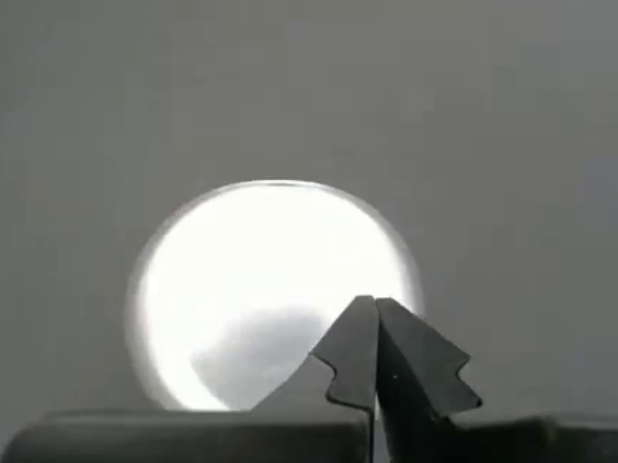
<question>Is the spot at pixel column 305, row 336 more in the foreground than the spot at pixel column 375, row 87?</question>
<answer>Yes.</answer>
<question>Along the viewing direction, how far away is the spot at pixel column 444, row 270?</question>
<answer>0.192 metres.</answer>
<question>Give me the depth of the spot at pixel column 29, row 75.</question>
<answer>0.192 metres.</answer>
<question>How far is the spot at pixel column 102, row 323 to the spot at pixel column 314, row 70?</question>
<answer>0.134 metres.</answer>
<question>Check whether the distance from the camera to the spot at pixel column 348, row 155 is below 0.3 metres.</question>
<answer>Yes.</answer>
